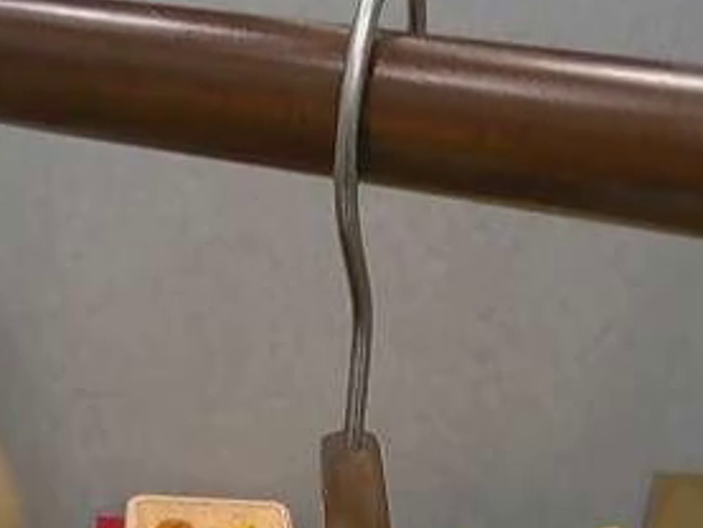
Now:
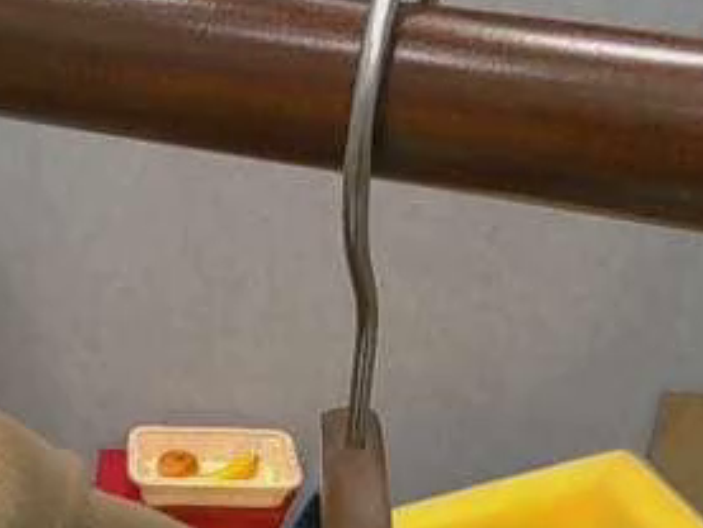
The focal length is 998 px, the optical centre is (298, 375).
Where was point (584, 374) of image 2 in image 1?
[578, 453]
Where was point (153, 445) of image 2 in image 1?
[151, 514]
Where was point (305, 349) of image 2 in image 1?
[304, 422]
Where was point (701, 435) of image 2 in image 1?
[694, 515]
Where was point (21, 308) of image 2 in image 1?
[26, 375]
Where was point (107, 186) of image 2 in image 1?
[115, 259]
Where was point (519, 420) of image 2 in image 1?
[513, 497]
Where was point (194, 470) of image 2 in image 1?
out of view
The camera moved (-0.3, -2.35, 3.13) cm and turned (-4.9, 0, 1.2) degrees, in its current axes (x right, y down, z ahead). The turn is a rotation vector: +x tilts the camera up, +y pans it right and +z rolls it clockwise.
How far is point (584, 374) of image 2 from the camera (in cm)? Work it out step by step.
Same point in image 1: (578, 453)
Lens distortion: small
With the camera's turn undone = (578, 453) rotated by (4.9, 0, -1.2) degrees = (578, 362)
Parallax in y = 362 - 374 = -12 px
Pixels from centre = 362 - 375 = -13 px
Depth = (focal length * move down - pixels from centre * move ahead) / parallax = (998 * (-2.35) - (-13) * 3.13) / (-12) = (-2345.3 - (-40.69)) / (-12) = -2304.61 / (-12) = 192.1 cm
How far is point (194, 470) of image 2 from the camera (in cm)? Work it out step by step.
Same point in image 1: out of view, so can't triangulate
Depth by eye ≈ 172.8 cm
